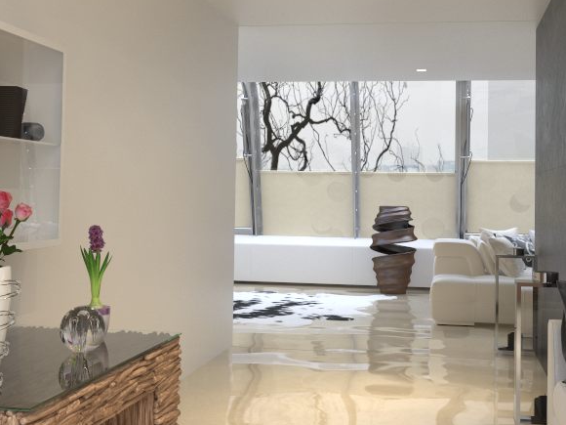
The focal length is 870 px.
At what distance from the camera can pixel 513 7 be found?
6.85m

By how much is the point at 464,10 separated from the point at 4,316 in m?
5.26

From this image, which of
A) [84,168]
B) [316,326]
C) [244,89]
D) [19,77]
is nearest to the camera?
[19,77]

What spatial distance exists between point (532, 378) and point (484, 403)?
29.2 inches

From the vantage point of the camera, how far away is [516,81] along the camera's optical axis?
12.1 m

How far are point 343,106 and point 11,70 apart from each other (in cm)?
960

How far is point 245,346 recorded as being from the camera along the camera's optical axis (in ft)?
25.8

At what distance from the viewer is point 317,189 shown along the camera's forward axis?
1325 centimetres

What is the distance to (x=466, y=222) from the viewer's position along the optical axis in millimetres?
12998

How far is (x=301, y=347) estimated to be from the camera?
25.8 ft

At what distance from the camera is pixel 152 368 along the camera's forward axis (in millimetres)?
3506

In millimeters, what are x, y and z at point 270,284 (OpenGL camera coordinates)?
(-184, -1089, -13212)

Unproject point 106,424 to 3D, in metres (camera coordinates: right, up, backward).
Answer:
(-0.73, -0.87, -3.65)

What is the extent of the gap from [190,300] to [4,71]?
3.42 meters

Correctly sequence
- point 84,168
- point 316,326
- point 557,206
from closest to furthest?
point 84,168, point 557,206, point 316,326

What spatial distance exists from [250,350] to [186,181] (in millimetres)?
1944

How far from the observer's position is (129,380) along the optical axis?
3.22 m

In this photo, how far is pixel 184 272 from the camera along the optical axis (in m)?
6.46

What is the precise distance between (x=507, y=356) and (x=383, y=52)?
136 inches

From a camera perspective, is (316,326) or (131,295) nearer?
(131,295)

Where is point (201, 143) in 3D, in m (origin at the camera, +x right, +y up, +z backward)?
(-0.64, 0.55, -6.79)

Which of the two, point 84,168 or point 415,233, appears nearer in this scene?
point 84,168

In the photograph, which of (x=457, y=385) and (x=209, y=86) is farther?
(x=209, y=86)
